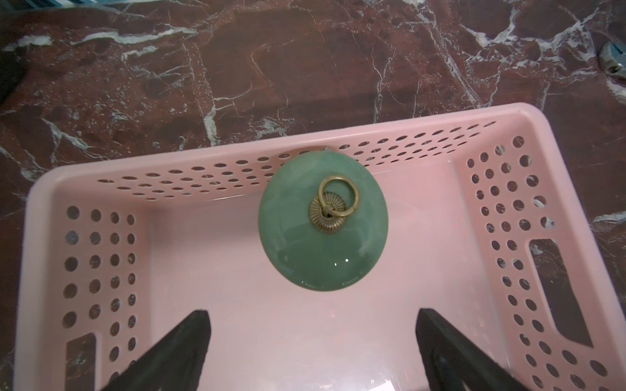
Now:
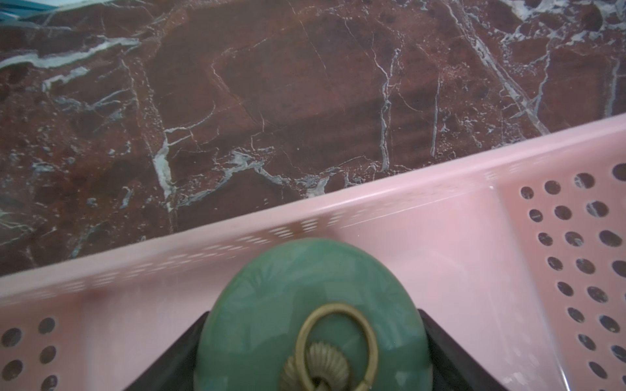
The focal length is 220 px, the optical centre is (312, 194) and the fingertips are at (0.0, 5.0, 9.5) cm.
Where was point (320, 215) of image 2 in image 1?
[330, 143]
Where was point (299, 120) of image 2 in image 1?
[314, 101]
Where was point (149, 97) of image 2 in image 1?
[202, 73]
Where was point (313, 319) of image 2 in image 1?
[327, 179]
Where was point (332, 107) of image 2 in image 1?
[338, 94]
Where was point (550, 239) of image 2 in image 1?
[482, 194]
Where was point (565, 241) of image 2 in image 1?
[490, 194]
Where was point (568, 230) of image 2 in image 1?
[492, 185]
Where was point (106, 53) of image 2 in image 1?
[170, 37]
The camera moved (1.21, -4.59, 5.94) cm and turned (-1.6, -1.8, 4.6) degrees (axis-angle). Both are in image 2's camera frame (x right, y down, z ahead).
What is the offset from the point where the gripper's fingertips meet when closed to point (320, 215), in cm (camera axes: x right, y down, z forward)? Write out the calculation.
Match in image 1: (330, 143)
Lens distortion: small
Without the rotation = (330, 143) rotated by (1.6, 1.8, -4.6) degrees = (333, 135)
Disparity in y = 135 - 215 = -80 px
Pixels from centre = 135 - 194 = -59 px
Depth = (focal length * move down - pixels from centre * move ahead) / disparity = (220 * (-4.59) - (-59) * 5.94) / (-80) = (-1009.8 - (-350.46)) / (-80) = -659.34 / (-80) = 8.2 cm
Right of the camera = (x - centre x) * depth / focal length = (320 - 312) * 8.2 / 220 = 0.3 cm
Down from the camera = (y - centre y) * depth / focal length = (215 - 194) * 8.2 / 220 = 0.8 cm
From the fingertips = (right, down, depth) - fingertips = (0.3, 0.8, 8.2) - (0.0, 5.0, 9.5) = (0.3, -4.2, -1.3) cm
Between the fingers? no
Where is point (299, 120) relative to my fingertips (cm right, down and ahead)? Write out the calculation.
Match in image 1: (314, 101)
Lens distortion: small, but non-square pixels can throw off triangulation
Depth ~ 18.0 cm
Right of the camera ~ -1.1 cm
Down from the camera ~ -5.7 cm
From the fingertips = (right, down, depth) - fingertips = (-1.1, -5.7, 18.0) - (0.0, 5.0, 9.5) = (-1.1, -10.7, 8.5) cm
Between the fingers? no
